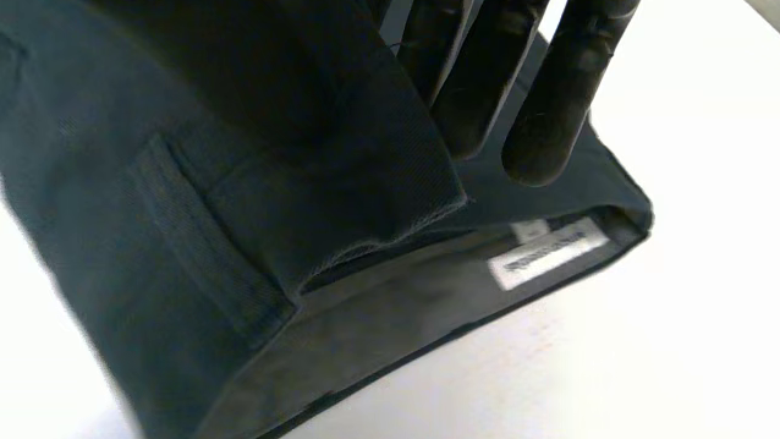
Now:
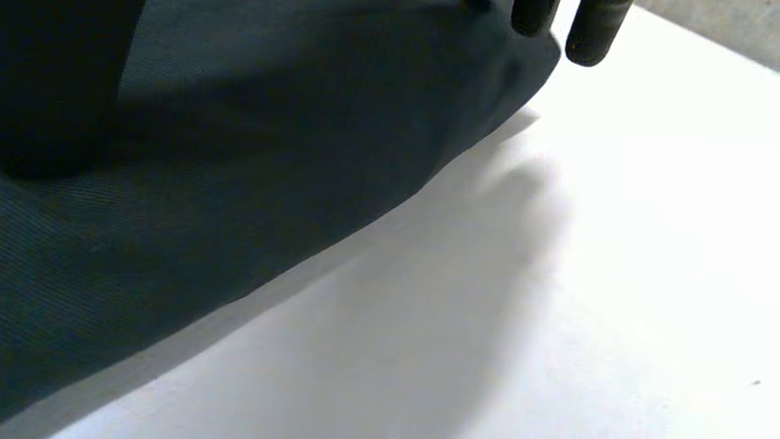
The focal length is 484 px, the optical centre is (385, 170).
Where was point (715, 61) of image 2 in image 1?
[747, 41]
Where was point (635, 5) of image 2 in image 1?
out of view
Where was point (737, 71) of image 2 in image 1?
[762, 55]
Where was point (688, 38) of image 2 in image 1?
[738, 13]
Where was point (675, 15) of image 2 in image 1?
out of view
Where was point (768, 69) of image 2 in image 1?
out of view
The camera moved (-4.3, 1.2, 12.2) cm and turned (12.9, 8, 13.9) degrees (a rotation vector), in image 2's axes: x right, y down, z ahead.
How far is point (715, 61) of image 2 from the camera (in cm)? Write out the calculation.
Match in image 1: (747, 41)
Lens distortion: small
With the camera's turn undone = (747, 41) rotated by (-12.9, -8, -13.9) degrees = (615, 93)
Parallax in x = 615 − 715 = -100 px
Pixels from centre = 615 − 385 = 230 px
Depth = (focal length × move right − pixels from centre × move ahead) ÷ parallax = (484 × (-4.3) − 230 × 12.2) ÷ (-100) = (-2081.2 − 2806) ÷ (-100) = -4887.2 ÷ (-100) = 48.9 cm
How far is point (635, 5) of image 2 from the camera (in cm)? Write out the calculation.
Match in image 1: out of view, so can't triangulate
Depth by eye ≈ 60.0 cm
